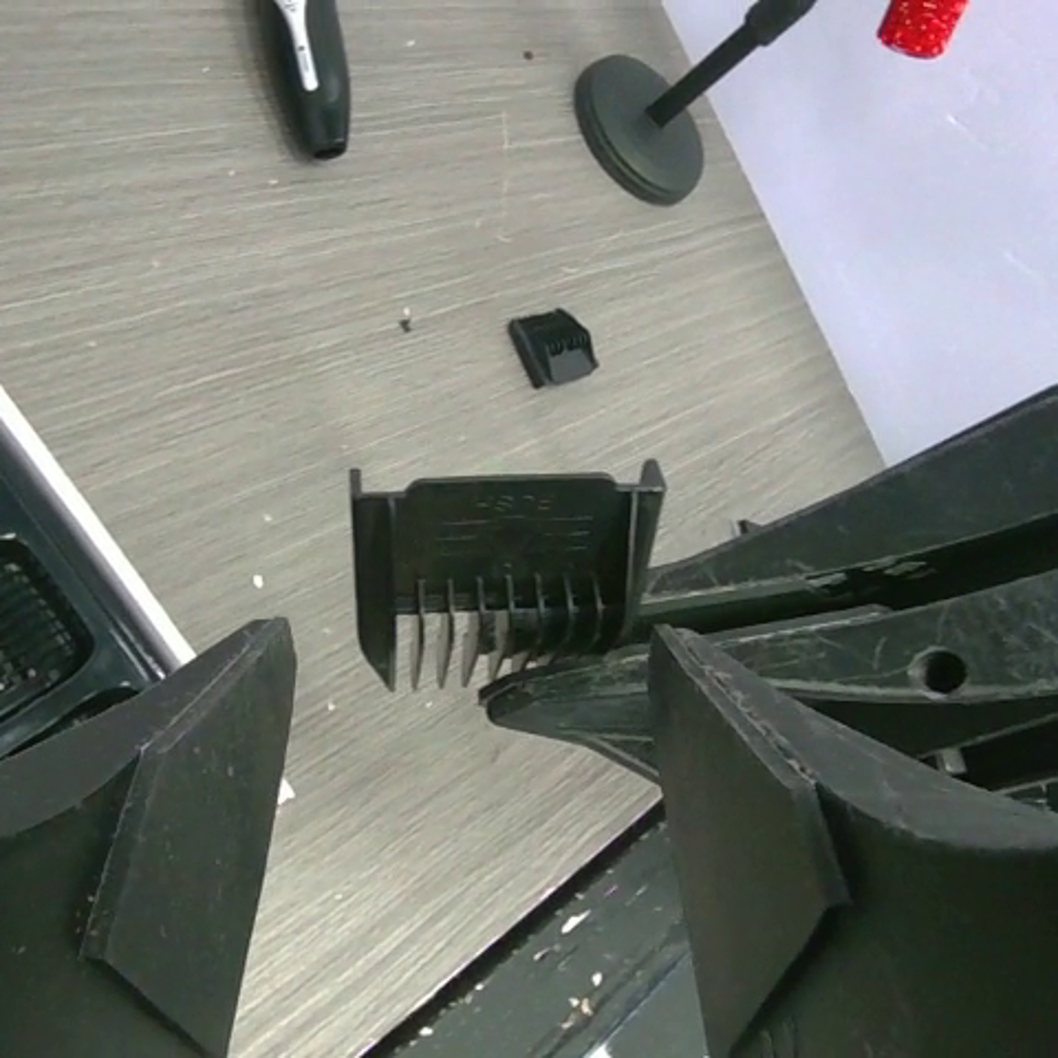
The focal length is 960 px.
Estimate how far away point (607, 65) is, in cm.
65.0
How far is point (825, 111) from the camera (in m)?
0.728
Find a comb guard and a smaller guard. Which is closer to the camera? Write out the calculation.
Comb guard: at (510, 578), depth ≈ 15.7 cm
Smaller guard: at (552, 351), depth ≈ 54.4 cm
Depths: 15.7 < 54.4
Closer to the camera: comb guard
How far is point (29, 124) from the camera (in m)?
0.408
